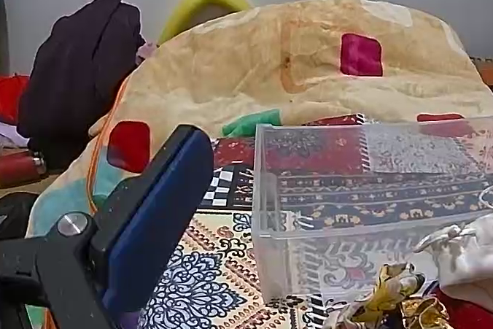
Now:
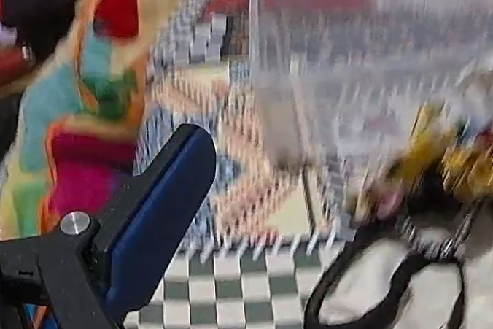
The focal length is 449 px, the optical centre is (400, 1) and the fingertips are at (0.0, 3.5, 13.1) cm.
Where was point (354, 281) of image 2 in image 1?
out of view
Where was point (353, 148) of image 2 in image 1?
[334, 292]
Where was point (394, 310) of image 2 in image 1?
out of view
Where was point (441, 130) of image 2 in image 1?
[400, 284]
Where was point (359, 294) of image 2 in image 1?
out of view
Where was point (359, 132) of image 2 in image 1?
[341, 280]
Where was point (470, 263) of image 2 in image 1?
out of view
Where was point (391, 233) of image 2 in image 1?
out of view
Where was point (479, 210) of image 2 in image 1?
out of view
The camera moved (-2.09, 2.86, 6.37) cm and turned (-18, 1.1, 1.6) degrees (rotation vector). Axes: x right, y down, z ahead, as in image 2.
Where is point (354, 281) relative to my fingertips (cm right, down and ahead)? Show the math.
Match in image 1: out of view, so can't triangulate
Depth by eye ~ 18.8 cm
Right of the camera ~ -2.3 cm
Down from the camera ~ 13.7 cm
Offset = (right, down, depth) - fingertips = (-2.3, 13.7, 18.8) - (0.0, 3.5, 13.1) = (-2.3, 10.2, 5.7) cm
Between the fingers? no
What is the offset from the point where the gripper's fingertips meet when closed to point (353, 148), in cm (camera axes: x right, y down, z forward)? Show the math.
Match in image 1: (334, 292)
Lens distortion: too large to triangulate
Depth by eye ~ 28.2 cm
Right of the camera ~ -3.1 cm
Down from the camera ~ 9.6 cm
Offset = (right, down, depth) - fingertips = (-3.1, 9.6, 28.2) - (0.0, 3.5, 13.1) = (-3.1, 6.1, 15.1) cm
Between the fingers? no
